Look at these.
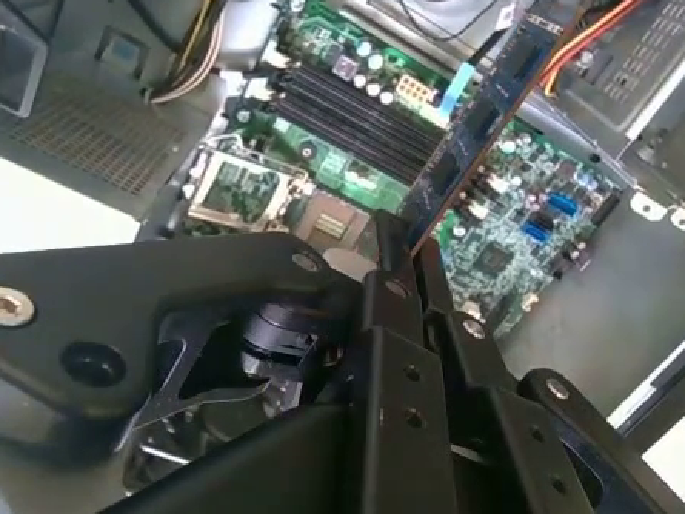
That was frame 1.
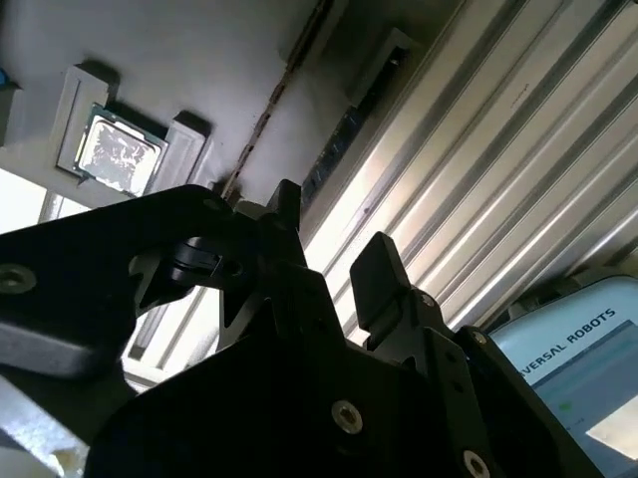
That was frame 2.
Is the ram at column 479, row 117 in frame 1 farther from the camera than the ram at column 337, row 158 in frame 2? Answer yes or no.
no
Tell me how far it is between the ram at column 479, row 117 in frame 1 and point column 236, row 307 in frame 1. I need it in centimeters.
about 7.7 cm
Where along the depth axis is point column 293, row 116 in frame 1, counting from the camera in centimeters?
about 36.2 cm
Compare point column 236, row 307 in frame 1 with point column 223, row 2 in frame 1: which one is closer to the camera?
point column 236, row 307 in frame 1
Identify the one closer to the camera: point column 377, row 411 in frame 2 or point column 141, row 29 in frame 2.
point column 377, row 411 in frame 2
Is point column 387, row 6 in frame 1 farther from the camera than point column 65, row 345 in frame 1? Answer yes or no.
yes
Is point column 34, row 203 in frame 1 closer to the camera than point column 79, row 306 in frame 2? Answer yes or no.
no
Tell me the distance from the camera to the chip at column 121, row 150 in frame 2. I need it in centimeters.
about 19.1 cm
